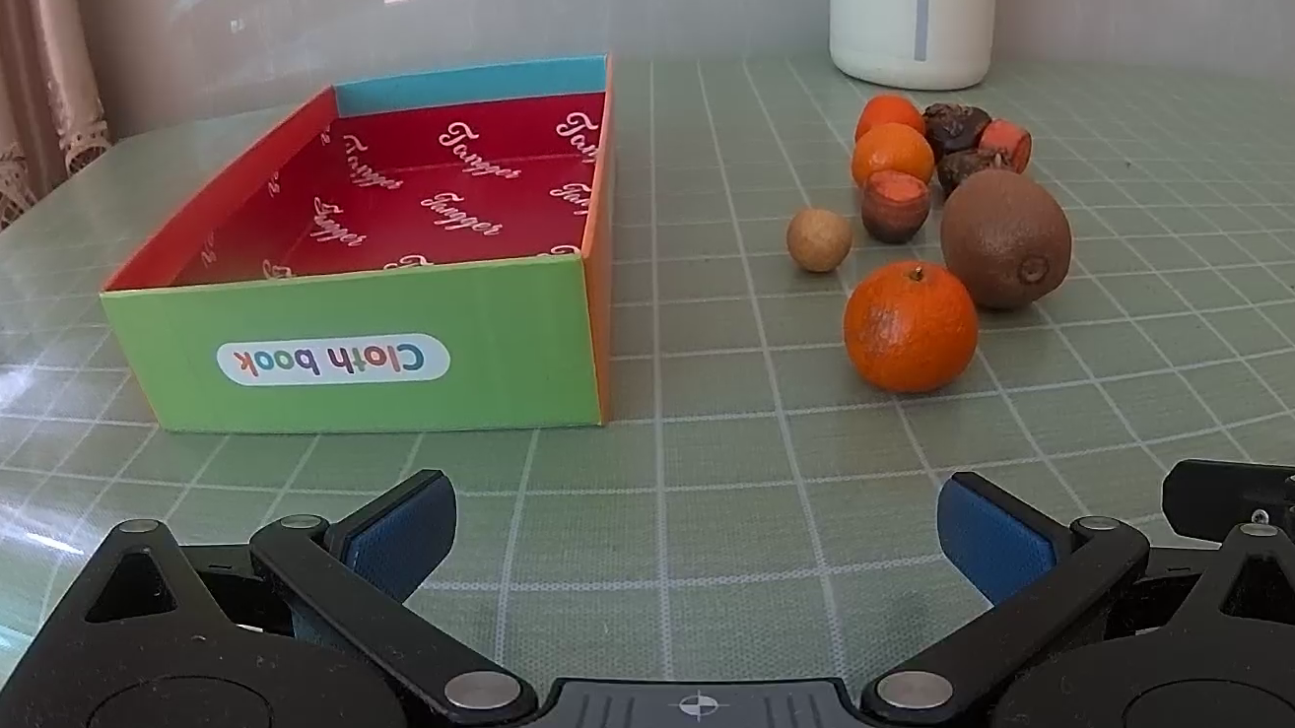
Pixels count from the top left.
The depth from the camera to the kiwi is 24.3 cm.
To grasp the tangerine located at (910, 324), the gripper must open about 4.2 cm.
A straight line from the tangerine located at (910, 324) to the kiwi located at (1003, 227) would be 6.5 cm long.
